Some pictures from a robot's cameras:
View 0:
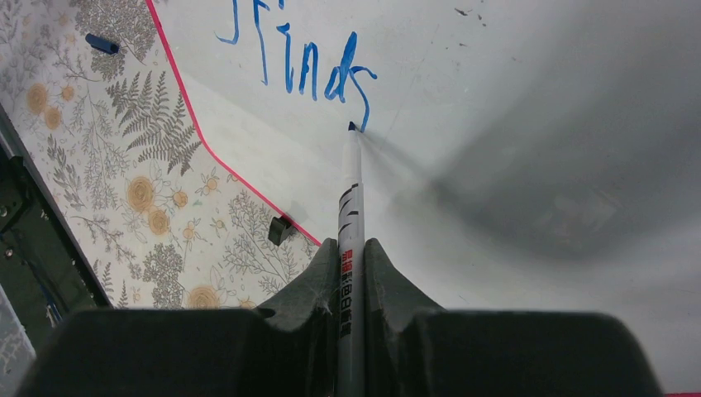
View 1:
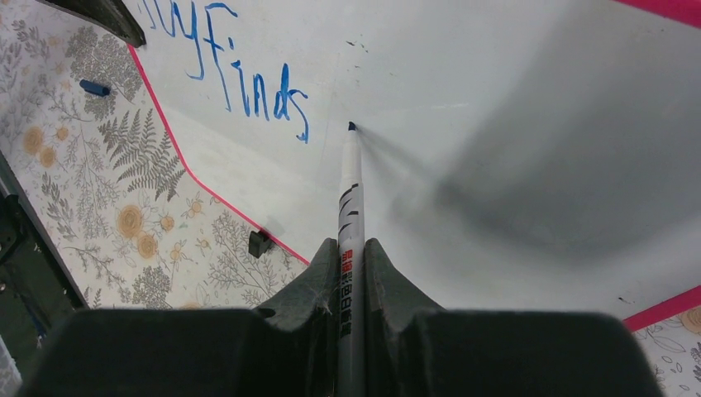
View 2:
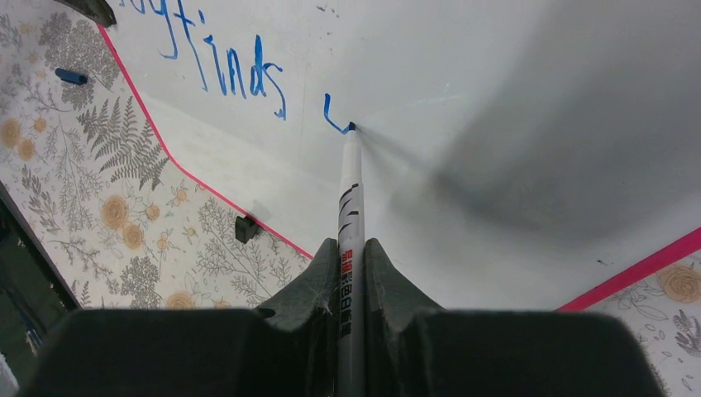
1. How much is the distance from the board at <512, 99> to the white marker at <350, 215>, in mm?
68
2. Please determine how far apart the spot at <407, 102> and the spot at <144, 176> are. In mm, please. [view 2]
381
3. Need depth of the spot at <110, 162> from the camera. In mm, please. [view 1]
450
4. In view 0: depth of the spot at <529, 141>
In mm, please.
112
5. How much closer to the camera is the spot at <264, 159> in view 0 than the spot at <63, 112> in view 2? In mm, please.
190
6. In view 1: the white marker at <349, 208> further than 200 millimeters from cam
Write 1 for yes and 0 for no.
0
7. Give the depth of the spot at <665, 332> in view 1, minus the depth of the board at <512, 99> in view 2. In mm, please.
153
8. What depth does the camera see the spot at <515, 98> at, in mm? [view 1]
118
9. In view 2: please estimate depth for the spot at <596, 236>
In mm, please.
136
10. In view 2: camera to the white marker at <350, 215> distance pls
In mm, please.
133
